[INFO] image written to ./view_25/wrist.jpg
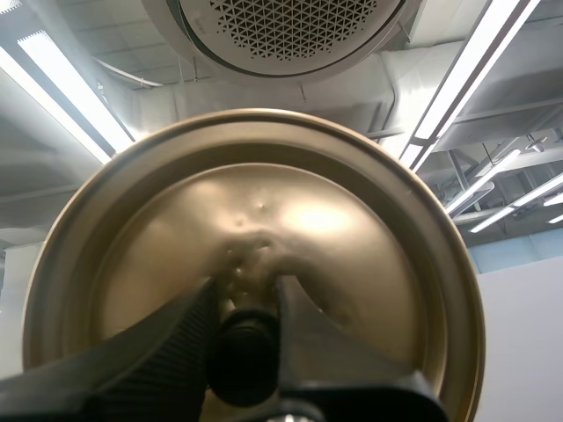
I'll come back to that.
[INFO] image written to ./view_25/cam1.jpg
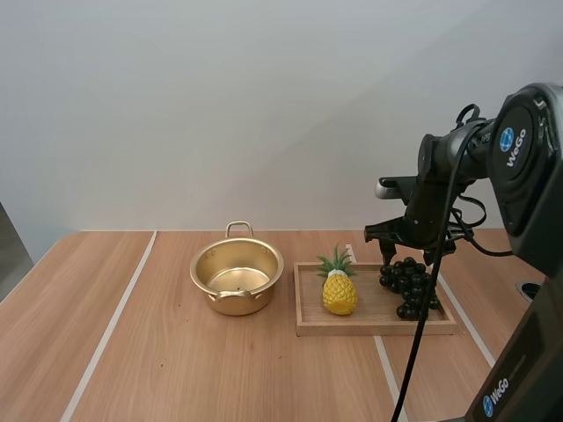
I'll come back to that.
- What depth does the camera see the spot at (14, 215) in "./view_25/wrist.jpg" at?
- ~2.60m.
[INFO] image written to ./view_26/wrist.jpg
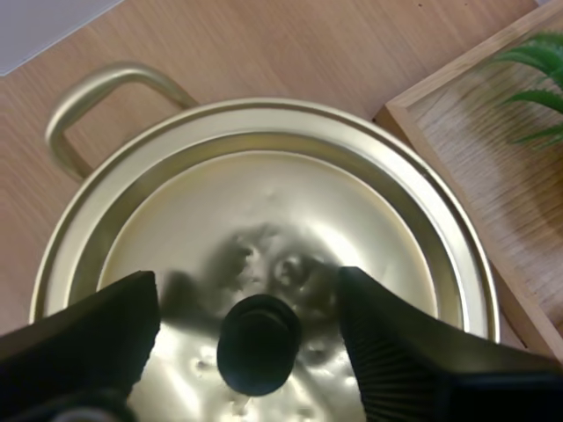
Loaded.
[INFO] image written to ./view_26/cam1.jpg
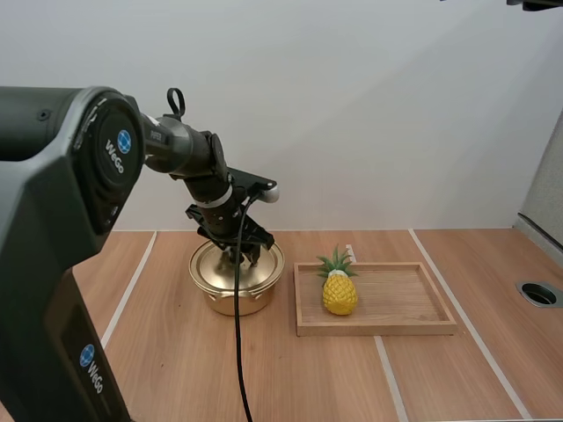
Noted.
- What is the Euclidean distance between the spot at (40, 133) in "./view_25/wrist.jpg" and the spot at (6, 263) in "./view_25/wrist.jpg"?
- ~3.56m.
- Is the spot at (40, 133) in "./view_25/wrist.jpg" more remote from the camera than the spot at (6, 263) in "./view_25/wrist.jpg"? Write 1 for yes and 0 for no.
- 0
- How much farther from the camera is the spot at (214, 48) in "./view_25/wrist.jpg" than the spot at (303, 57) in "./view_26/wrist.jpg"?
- 1.12m.
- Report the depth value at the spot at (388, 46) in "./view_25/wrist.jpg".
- ~2.32m.
